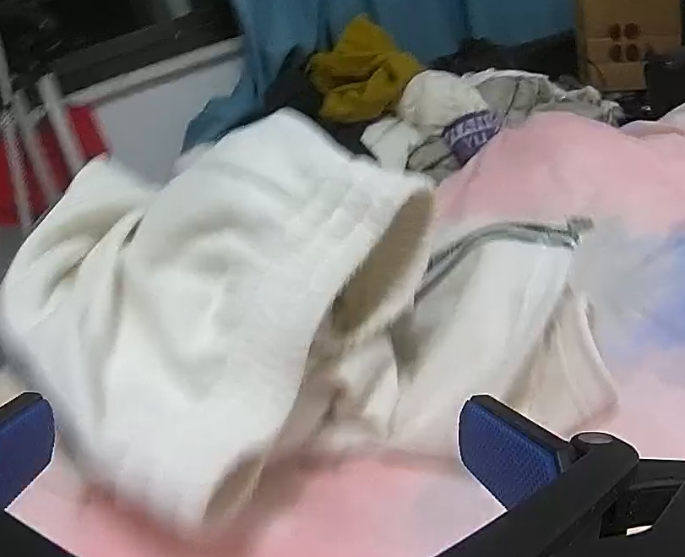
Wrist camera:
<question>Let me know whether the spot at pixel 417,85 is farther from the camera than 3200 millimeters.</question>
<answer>no</answer>
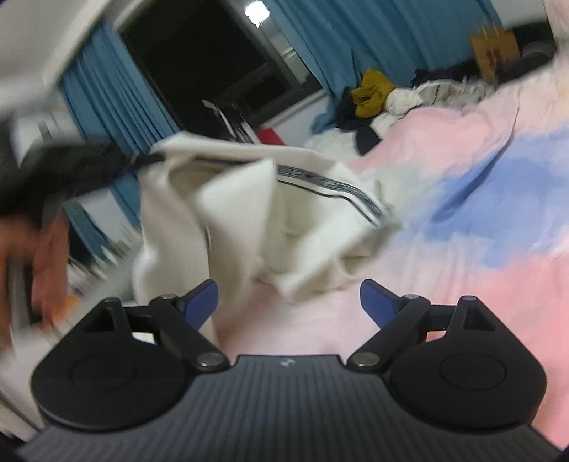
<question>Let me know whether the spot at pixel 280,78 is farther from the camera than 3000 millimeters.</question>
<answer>no</answer>
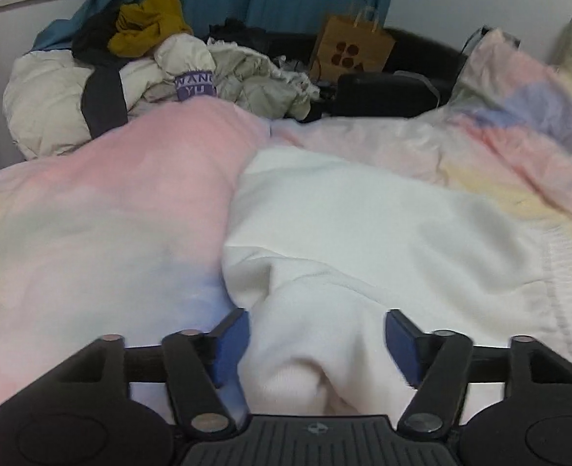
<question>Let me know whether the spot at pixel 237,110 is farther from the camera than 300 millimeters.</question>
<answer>yes</answer>
